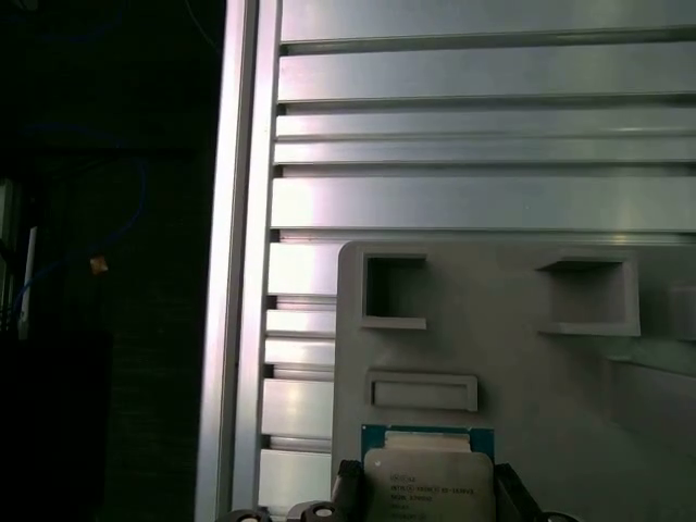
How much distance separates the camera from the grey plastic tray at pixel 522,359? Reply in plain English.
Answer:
Around 9.3 inches.
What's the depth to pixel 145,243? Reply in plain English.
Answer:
It's roughly 46.3 inches from the lens.
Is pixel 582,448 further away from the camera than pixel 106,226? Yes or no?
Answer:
No
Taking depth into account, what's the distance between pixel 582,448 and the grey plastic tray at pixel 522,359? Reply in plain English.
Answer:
Just about 2.3 inches.
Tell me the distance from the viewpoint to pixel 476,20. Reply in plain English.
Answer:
It's 10.1 inches away.
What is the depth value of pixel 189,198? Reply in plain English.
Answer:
46.4 inches, roughly.
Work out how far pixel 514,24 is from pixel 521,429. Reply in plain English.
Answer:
roughly 9.2 inches
